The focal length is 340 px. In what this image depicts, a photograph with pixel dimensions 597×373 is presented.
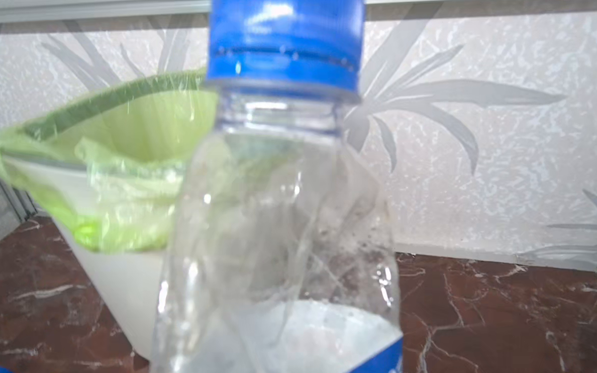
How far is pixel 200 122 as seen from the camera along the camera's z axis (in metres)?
0.476

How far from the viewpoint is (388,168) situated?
58.8 centimetres

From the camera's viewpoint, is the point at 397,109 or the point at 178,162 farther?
the point at 397,109

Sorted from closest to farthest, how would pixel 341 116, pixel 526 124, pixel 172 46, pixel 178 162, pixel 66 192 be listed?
pixel 341 116 → pixel 178 162 → pixel 66 192 → pixel 526 124 → pixel 172 46

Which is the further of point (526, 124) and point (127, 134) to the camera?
point (526, 124)

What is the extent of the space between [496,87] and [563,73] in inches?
3.11

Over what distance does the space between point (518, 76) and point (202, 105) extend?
0.436 m

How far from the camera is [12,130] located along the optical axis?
311 mm

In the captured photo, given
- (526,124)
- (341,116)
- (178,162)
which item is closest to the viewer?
(341,116)

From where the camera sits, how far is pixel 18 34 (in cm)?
60.4

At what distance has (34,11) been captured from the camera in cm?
55.9

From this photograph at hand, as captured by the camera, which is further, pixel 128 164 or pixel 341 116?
pixel 128 164

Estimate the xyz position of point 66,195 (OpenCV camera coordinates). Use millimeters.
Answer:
(-185, 7, 267)

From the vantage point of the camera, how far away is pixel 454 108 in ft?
1.711

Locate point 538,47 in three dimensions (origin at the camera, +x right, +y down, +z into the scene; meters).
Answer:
(0.315, -0.169, 0.463)

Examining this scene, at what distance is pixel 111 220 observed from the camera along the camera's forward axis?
239 mm

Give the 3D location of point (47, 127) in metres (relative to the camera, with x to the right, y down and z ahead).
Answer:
(-0.255, -0.055, 0.343)

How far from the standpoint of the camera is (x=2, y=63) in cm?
63.7

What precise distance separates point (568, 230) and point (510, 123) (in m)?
0.211

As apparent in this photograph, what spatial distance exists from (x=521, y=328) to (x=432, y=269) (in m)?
0.140

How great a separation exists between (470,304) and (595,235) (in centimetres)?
25.5

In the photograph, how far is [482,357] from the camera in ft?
1.420

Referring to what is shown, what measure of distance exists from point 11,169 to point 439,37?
0.505m
